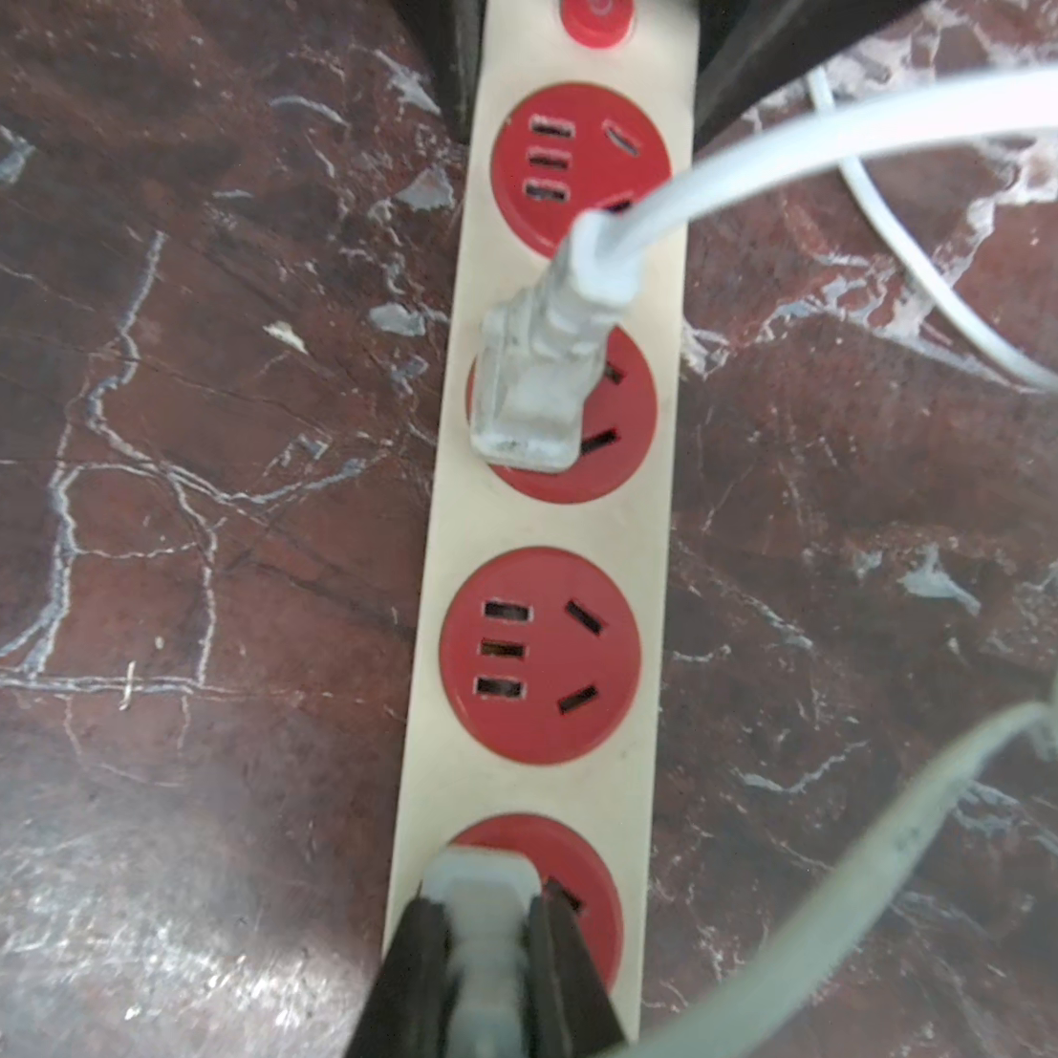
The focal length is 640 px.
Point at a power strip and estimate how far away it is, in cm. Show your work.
Location: (464, 786)
Edge pixels: (432, 503), (668, 518)
Apparent size = √((668 - 432)² + (518 - 503)²) = 236 px
Real size ≈ 4.5 cm
Depth = focal length · real size / apparent size = 640 · 4.5 / 236 = 12.2 cm
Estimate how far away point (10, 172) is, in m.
0.14
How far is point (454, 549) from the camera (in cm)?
11.8
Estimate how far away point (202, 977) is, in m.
0.13
